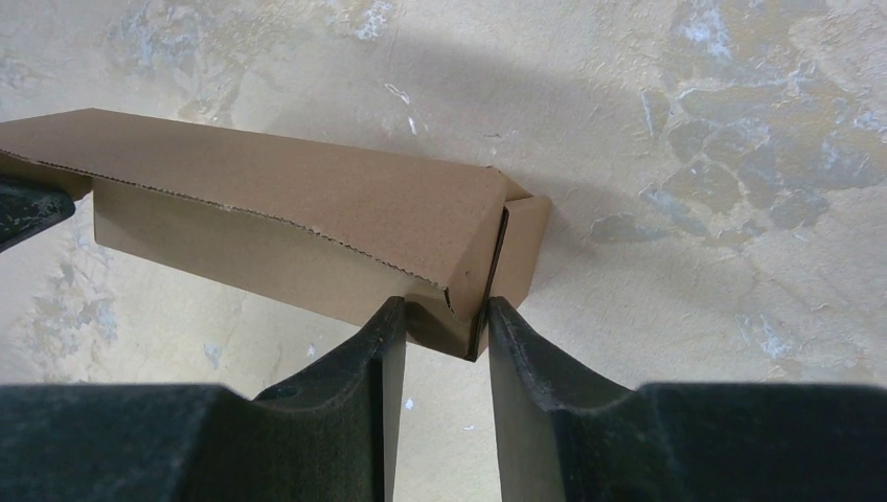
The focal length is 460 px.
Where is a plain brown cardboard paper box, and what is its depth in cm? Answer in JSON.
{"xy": [324, 225], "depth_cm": 11.7}
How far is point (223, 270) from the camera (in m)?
0.17
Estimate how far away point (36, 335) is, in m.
0.39
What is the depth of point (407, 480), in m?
0.27
